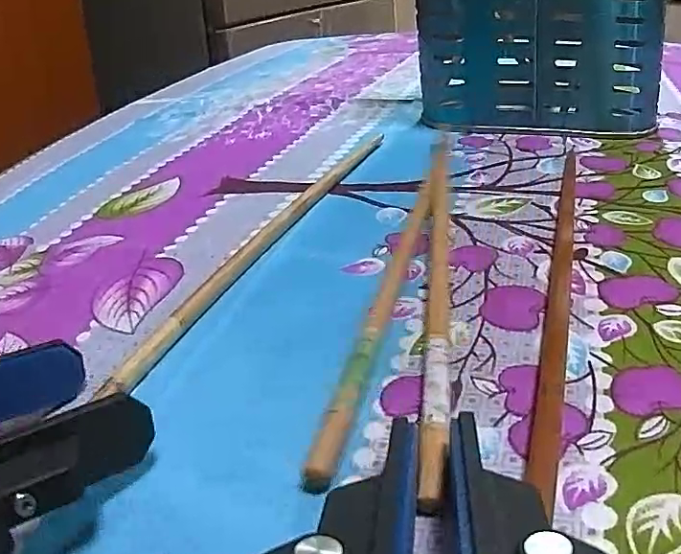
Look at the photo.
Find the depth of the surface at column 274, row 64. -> ~63.4 centimetres
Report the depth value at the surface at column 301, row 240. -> ~23.6 centimetres
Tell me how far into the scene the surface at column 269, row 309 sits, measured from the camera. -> ~19.4 centimetres
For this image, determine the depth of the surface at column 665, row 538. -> ~9.8 centimetres
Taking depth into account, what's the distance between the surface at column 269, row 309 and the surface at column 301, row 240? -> ~5.0 centimetres
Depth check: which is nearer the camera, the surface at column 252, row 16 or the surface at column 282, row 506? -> the surface at column 282, row 506
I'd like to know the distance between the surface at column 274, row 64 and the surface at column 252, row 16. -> ~40.3 centimetres
